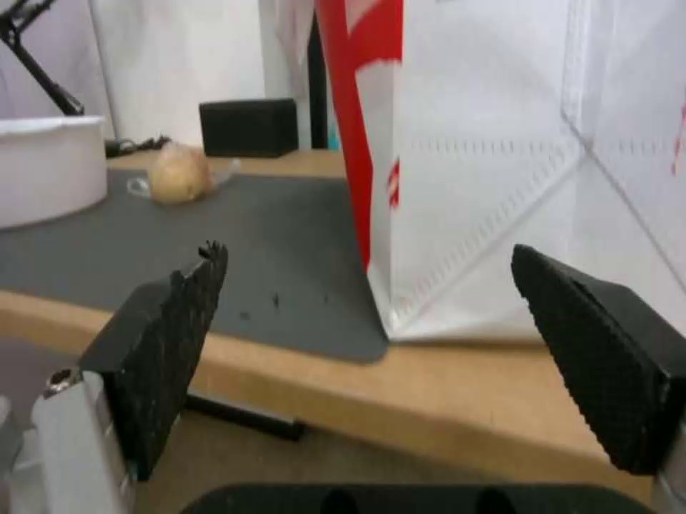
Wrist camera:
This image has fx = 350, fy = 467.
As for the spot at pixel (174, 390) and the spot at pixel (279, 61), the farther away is the spot at pixel (279, 61).
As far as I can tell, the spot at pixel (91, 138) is 50.0 cm from the camera.
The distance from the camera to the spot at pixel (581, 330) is 9.2 cm.
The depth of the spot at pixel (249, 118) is 79.3 cm.
